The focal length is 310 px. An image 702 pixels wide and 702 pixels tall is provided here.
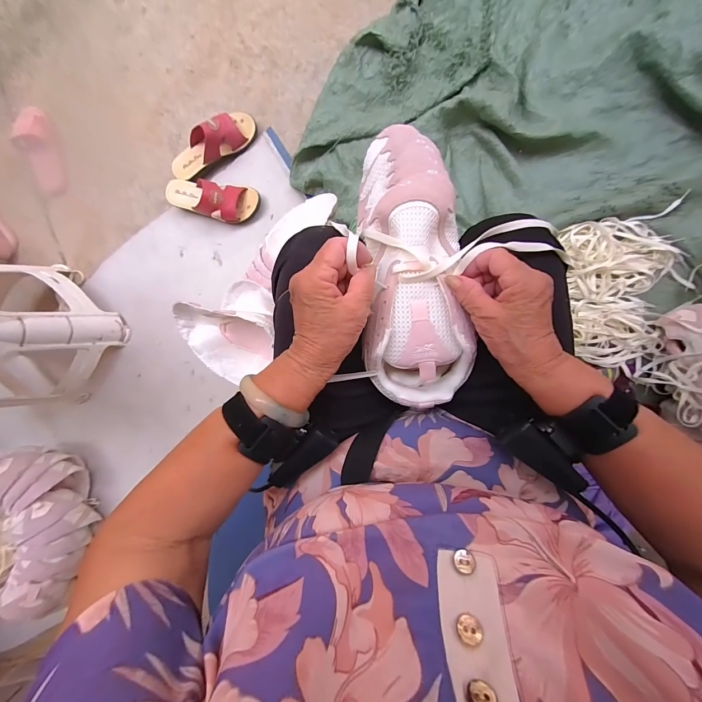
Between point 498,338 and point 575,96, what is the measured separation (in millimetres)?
763

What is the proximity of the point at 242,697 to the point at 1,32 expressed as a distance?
151.3cm

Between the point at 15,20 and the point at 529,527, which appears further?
the point at 15,20

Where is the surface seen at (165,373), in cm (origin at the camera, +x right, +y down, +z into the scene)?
(-52.0, 6.2, 87.5)

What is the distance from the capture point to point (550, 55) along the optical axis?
0.639m

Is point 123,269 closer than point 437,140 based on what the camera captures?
No

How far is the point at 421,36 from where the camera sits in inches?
26.28

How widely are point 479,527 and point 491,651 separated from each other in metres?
0.057

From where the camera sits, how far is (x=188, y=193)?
2.493ft

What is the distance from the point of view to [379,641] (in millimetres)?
155

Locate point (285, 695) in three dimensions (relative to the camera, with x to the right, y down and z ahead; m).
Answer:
(-0.028, 0.146, 0.132)

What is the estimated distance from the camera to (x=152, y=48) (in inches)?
30.47

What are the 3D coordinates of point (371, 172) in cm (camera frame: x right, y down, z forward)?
(2.5, -21.8, 38.2)

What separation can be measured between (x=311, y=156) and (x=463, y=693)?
0.864 metres

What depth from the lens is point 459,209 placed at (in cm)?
69.7

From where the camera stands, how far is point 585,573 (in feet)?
0.574

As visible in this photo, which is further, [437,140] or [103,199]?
[103,199]

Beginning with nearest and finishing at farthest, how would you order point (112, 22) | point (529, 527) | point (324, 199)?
point (529, 527)
point (324, 199)
point (112, 22)

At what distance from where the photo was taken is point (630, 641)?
0.147 m

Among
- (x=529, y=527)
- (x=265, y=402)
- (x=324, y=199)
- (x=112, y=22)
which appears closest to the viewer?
(x=529, y=527)

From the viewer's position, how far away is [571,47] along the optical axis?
0.642m

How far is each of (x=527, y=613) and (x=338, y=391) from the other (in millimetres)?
220

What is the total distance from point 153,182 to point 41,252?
1.325 ft
